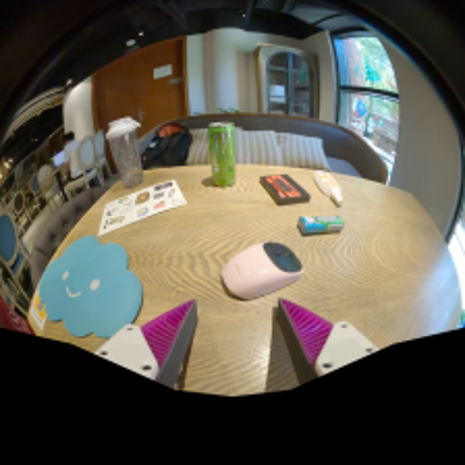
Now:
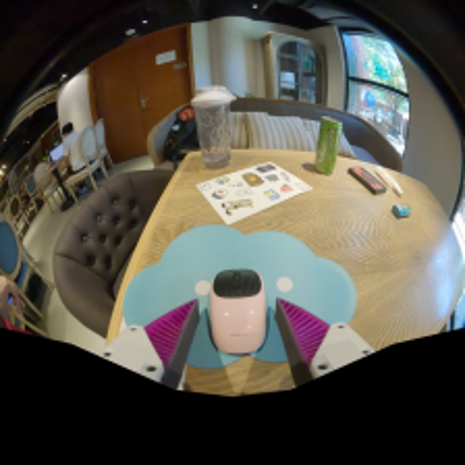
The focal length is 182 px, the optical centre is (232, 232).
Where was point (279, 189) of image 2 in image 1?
[152, 206]
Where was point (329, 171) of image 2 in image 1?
[225, 183]
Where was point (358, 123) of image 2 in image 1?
[341, 133]
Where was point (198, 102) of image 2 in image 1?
[107, 135]
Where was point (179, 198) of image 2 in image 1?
[92, 214]
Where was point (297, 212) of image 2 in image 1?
[148, 228]
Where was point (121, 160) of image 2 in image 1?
hidden
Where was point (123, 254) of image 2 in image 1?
hidden
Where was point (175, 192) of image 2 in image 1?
[93, 208]
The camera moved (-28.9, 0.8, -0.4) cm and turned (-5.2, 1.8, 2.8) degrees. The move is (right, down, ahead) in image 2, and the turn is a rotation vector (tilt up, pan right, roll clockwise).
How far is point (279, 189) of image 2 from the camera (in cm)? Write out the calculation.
Match in image 1: (152, 206)
Lens distortion: too large to triangulate
Depth by eye: about 36.8 cm
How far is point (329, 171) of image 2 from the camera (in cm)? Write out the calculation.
Match in image 1: (225, 183)
Lens distortion: too large to triangulate
Depth by eye: about 40.9 cm
